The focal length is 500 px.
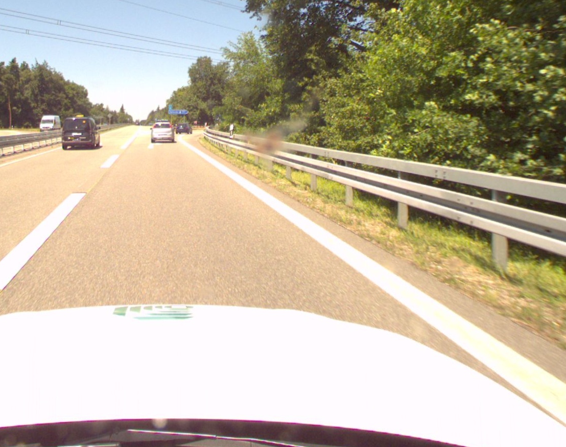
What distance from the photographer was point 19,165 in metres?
16.0

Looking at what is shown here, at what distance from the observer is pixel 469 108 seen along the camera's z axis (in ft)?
32.6

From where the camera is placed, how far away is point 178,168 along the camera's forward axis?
1523 cm

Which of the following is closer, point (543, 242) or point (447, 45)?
point (543, 242)

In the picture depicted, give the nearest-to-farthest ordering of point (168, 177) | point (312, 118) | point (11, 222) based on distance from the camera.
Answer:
point (11, 222) < point (168, 177) < point (312, 118)

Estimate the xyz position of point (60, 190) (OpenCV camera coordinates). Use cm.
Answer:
(-491, -60, 1031)

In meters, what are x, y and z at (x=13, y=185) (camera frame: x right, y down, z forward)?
(-6.41, -0.72, 10.84)

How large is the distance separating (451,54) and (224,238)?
4.72 m

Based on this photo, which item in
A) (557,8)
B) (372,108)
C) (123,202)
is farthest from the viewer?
(372,108)

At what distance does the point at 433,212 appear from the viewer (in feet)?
21.9

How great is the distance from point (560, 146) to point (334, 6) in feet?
68.1

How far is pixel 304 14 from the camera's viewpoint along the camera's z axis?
22.8 m

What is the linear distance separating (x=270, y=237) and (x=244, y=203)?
2597 mm

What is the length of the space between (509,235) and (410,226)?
3.29 m

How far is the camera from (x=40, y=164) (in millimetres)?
16433

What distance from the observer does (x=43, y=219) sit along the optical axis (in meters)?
7.24

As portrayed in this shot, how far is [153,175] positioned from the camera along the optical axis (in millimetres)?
13549

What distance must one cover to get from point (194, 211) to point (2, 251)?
3.38 metres

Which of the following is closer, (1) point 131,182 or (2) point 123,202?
(2) point 123,202

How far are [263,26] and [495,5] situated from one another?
1383 centimetres

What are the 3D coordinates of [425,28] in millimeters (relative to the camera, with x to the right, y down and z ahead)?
(2721, -3816, 10333)

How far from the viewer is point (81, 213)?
313 inches

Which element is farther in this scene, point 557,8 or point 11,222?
point 557,8
